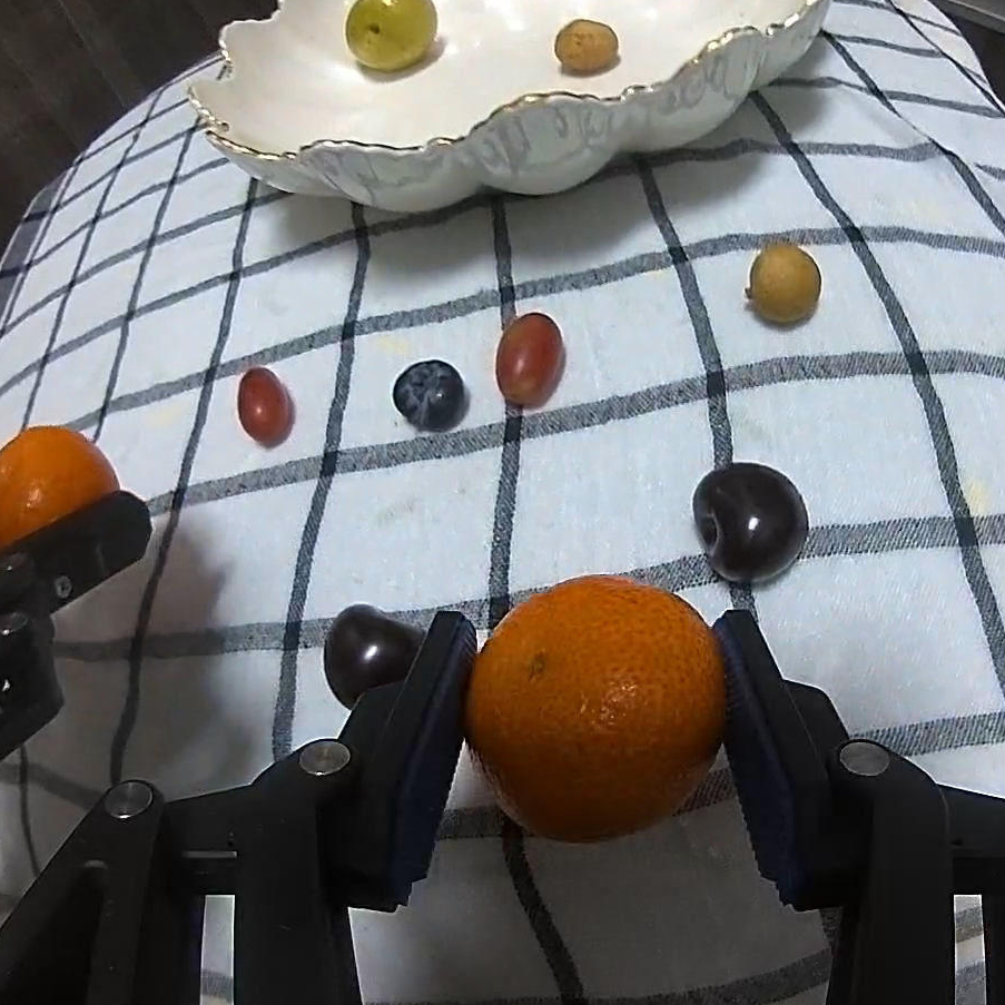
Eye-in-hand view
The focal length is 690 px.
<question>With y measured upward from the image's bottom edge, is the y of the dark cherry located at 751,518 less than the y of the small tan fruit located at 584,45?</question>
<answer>Yes</answer>
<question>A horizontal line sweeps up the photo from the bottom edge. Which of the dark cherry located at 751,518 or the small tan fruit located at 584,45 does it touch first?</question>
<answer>The dark cherry</answer>
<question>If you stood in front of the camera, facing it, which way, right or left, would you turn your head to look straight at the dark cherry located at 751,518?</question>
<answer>Left</answer>
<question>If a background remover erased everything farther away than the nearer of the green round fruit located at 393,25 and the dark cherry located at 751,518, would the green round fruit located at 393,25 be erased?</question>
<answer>Yes</answer>
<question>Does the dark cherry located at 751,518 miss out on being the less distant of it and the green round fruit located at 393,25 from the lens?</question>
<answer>No</answer>
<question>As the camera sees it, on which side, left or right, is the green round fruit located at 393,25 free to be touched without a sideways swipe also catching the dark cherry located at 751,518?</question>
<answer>Left</answer>
